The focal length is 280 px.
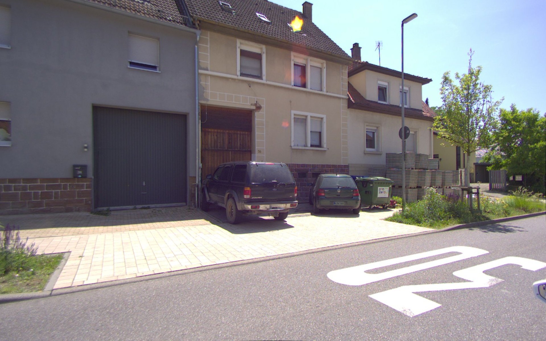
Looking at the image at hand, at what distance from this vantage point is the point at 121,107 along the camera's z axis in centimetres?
1042

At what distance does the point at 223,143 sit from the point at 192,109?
206cm

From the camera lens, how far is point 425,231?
729 centimetres

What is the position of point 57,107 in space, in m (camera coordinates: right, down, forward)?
(-6.98, -1.99, 8.95)

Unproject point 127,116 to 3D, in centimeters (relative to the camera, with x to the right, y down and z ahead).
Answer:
(-551, -201, 1046)

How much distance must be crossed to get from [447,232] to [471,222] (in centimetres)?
197

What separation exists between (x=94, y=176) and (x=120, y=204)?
1296 millimetres

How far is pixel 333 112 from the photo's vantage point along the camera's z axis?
15.1 meters

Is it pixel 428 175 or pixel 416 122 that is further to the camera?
pixel 416 122

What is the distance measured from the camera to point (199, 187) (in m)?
11.0

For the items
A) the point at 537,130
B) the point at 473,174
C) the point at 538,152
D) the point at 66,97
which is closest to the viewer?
the point at 66,97

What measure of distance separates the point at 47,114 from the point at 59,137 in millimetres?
740

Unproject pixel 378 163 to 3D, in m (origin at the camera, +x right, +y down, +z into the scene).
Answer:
(6.15, -0.51, 16.71)

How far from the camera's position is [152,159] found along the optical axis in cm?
1094

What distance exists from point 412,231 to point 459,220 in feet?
7.71

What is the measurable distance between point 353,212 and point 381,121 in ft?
29.0

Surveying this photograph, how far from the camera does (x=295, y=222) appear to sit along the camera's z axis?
8127mm

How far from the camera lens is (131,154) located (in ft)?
34.6

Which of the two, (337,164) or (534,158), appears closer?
(337,164)

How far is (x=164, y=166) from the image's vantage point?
1119 centimetres

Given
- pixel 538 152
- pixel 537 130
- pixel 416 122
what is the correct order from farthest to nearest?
pixel 537 130, pixel 538 152, pixel 416 122

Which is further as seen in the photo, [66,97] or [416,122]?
[416,122]

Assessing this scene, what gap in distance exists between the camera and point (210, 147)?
39.7 feet
